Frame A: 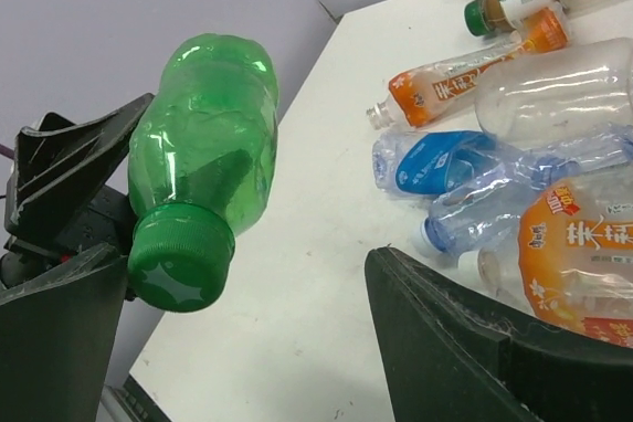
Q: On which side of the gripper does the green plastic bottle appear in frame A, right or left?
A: left
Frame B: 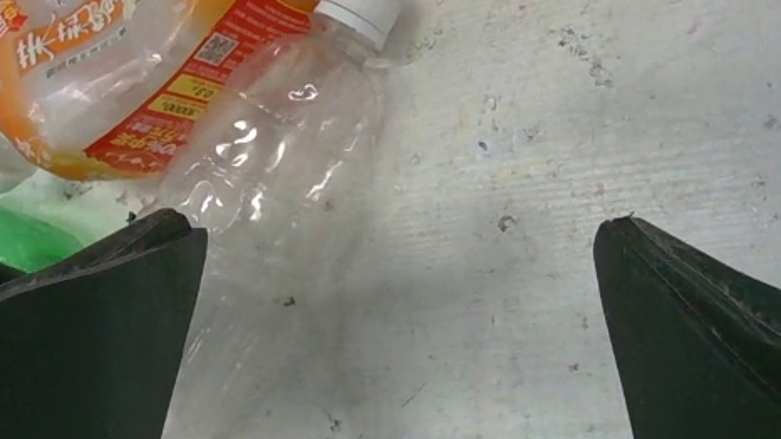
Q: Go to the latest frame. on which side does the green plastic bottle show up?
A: left
